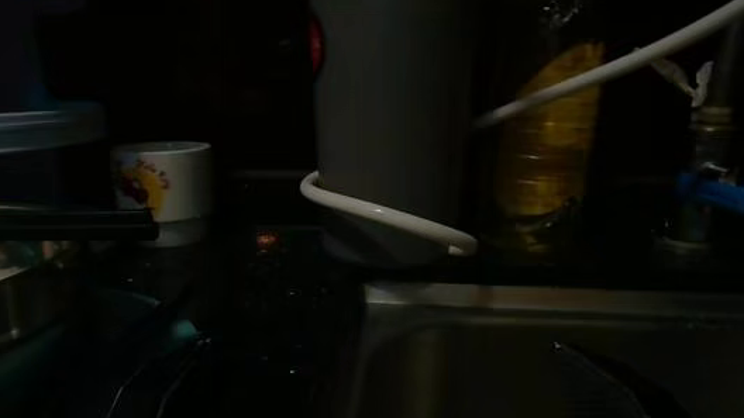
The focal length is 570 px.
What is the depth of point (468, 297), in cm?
42.9
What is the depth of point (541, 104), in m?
0.410
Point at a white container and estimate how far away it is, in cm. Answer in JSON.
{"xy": [164, 179], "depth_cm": 45.9}
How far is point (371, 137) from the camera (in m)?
0.393
